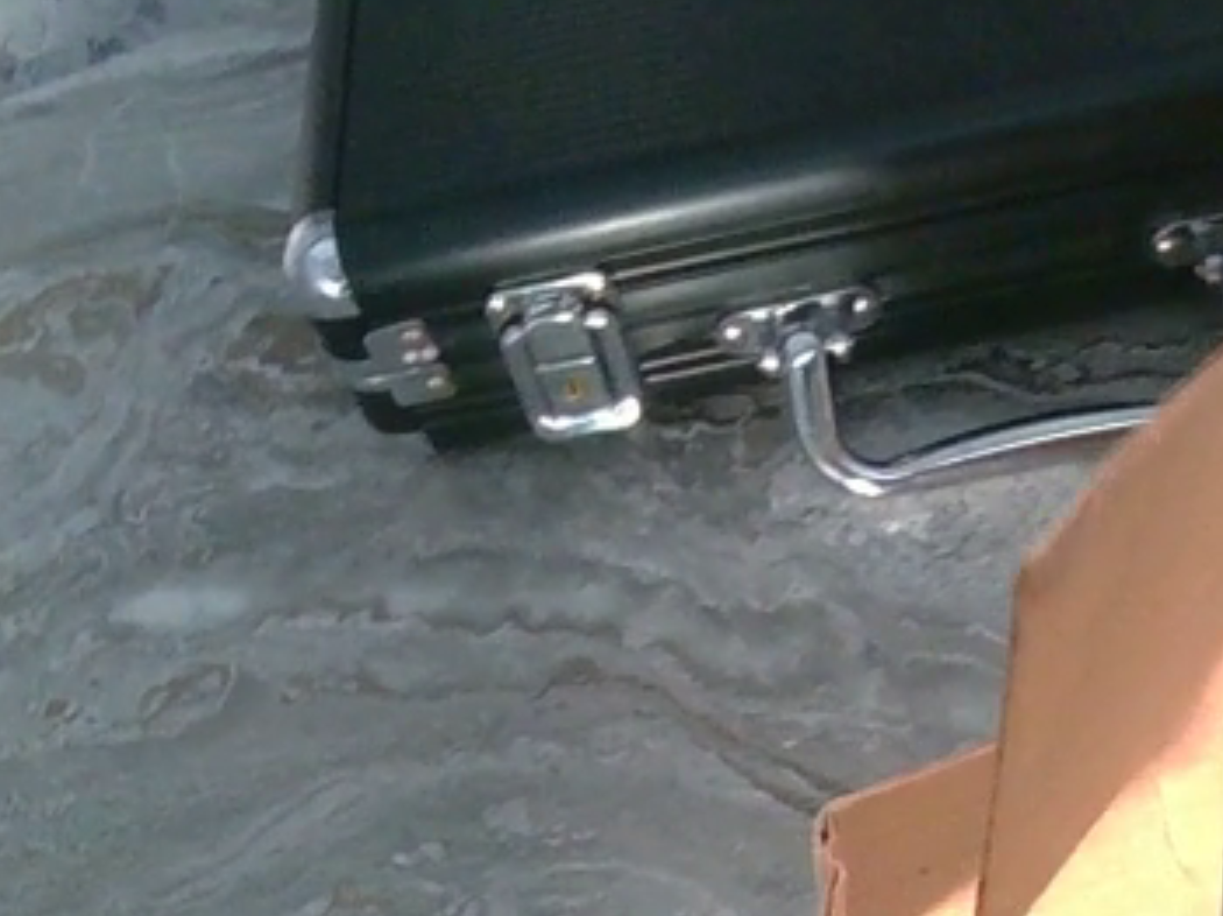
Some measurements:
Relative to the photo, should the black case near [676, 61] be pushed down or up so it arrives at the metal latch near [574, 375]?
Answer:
down
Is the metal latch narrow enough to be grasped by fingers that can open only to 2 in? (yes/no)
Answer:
yes
